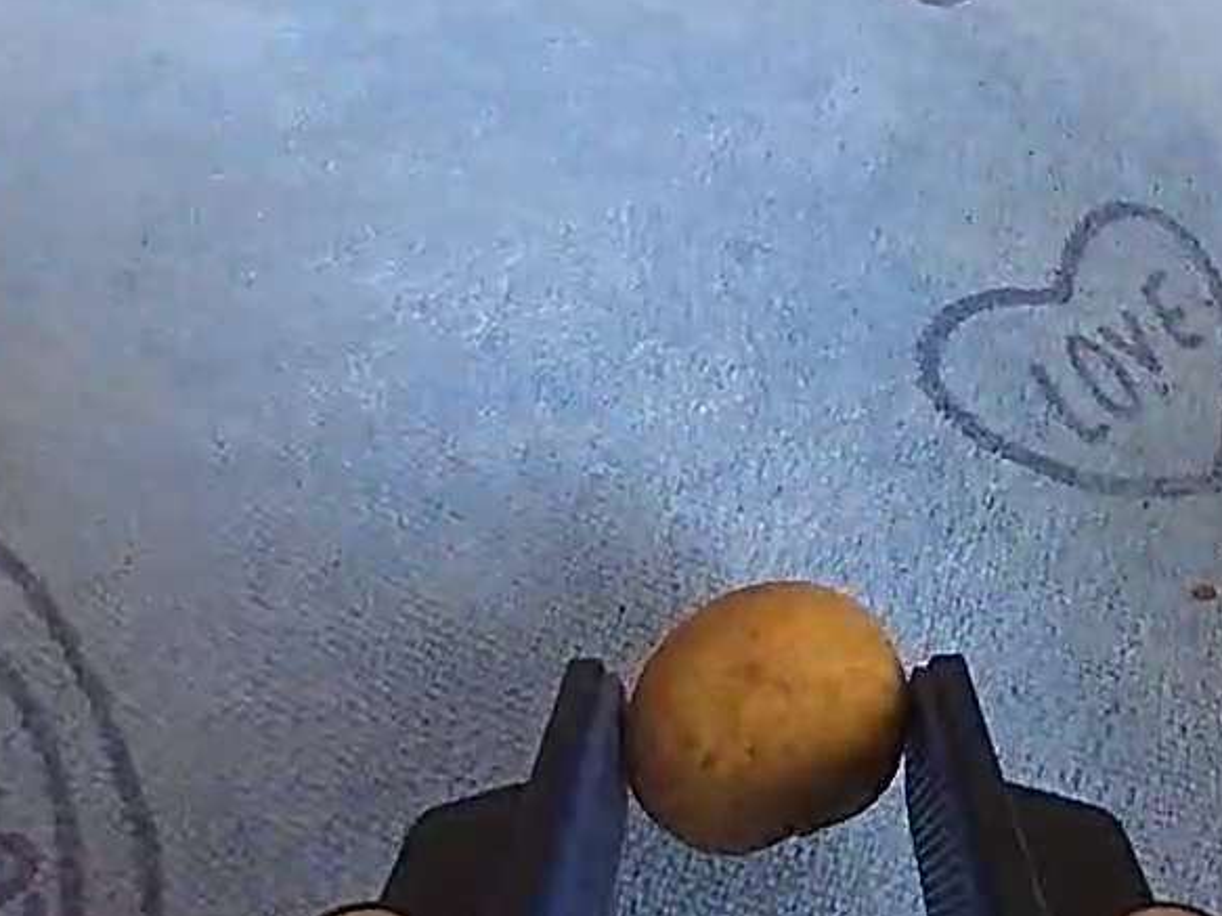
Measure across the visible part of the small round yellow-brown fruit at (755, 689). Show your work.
Real size ≈ 2.4 cm
Edges: (725, 594), (803, 838)
Size in pixels = √((803 - 725)² + (838 - 594)²) = 256 px
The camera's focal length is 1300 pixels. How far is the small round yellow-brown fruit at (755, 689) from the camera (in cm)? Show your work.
Depth = focal length · real size / size in pixels = 1300 · 2.4 / 256 = 12.2 cm
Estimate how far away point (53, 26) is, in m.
0.202
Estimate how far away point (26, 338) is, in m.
0.159
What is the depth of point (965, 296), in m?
0.222
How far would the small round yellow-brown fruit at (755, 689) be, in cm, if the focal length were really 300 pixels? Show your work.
Depth = focal length · real size / size in pixels = 300 · 2.4 / 256 = 2.8 cm
